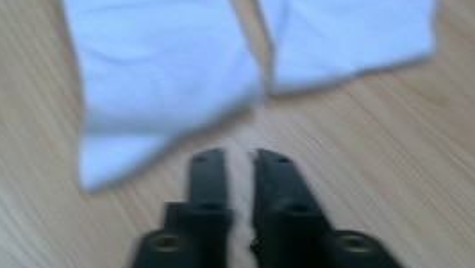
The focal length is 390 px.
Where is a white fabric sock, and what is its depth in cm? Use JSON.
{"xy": [166, 61], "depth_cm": 19.3}
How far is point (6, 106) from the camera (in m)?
0.183
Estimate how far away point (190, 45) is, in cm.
19.5
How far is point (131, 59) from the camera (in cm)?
19.5
